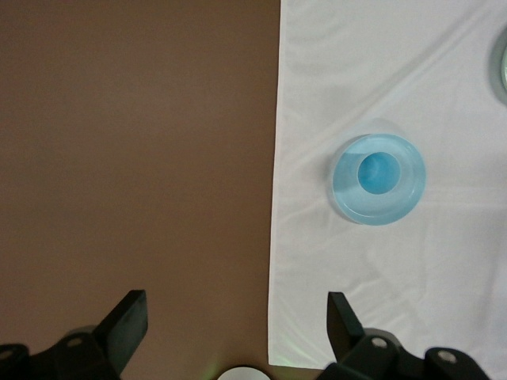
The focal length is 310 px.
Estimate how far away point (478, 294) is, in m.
0.660
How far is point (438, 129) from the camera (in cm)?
59.6
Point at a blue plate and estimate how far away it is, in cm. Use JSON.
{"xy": [379, 174], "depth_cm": 60.8}
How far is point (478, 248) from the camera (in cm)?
64.1
